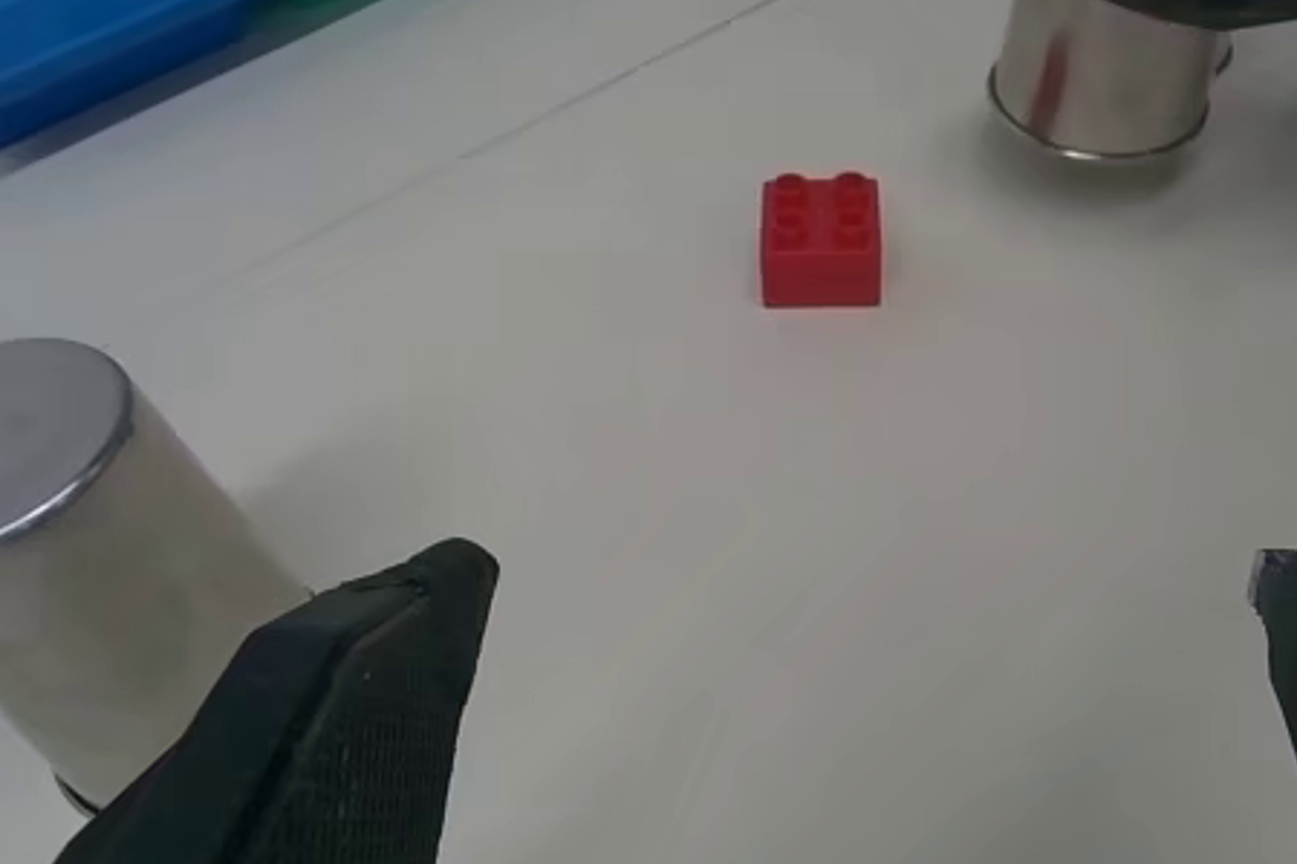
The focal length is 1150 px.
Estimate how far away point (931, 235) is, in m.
0.314
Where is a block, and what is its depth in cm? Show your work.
Location: (821, 241)
Opposite edges: (761, 239), (882, 239)
Apparent size = 882 - 761 = 121 px
Physical size: about 3.1 cm
Distance from the camera = focal length * physical size / apparent size = 1150 * 3.1 / 121 = 29.5 cm
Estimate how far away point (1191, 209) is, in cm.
31.5
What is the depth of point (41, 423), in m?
0.179
